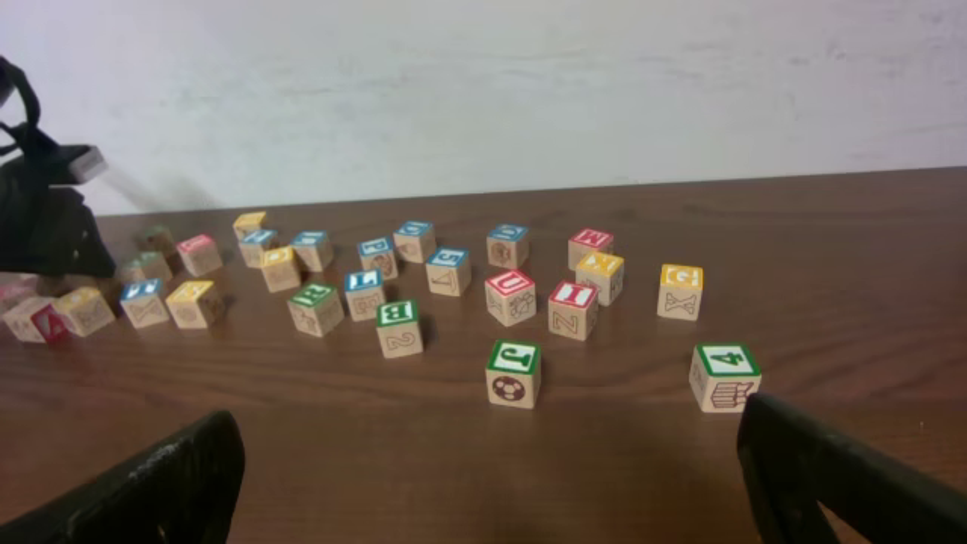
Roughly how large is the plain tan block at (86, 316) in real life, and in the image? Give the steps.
Physical span ~ 3.8 cm
Edge pixels: (73, 292), (95, 330)
Span in the image = sqrt((95 - 73)**2 + (330 - 292)**2) = 44 px
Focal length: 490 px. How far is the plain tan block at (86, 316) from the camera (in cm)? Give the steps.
Depth = focal length * physical span / span in the image = 490 * 3.8 / 44 = 42.3 cm
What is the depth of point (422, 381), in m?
0.346
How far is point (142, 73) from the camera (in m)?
0.577
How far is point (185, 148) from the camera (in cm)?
62.3
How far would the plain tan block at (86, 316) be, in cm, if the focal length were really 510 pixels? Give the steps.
Depth = focal length * physical span / span in the image = 510 * 3.8 / 44 = 44.0 cm
